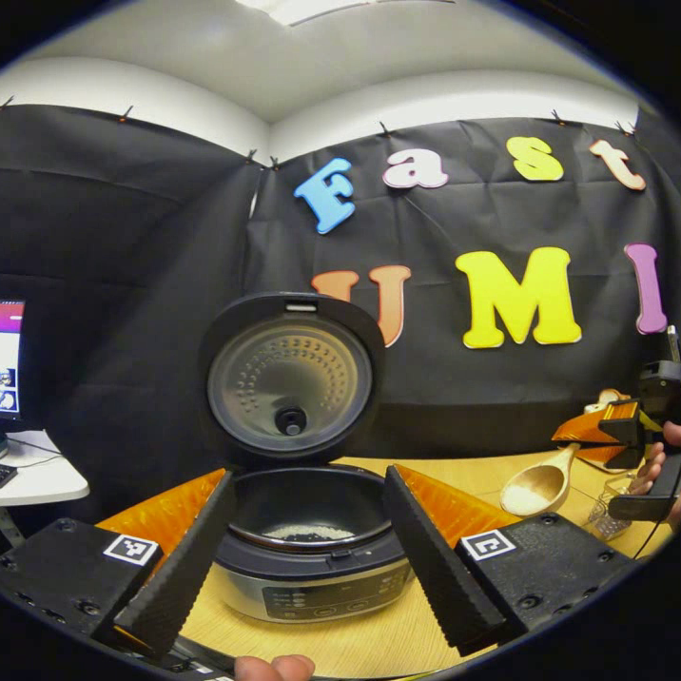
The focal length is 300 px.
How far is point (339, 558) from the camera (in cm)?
16.4
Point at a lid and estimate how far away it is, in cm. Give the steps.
Location: (291, 345)
Edge pixels: (204, 383), (380, 373)
Span in the image = √((380 − 204)² + (383 − 373)²) = 176 px
True span ≈ 20.1 cm
Distance from the camera = focal length × true span / span in the image = 300 × 20.1 / 176 = 34.3 cm
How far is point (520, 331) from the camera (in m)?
0.62
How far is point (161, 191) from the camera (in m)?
0.79
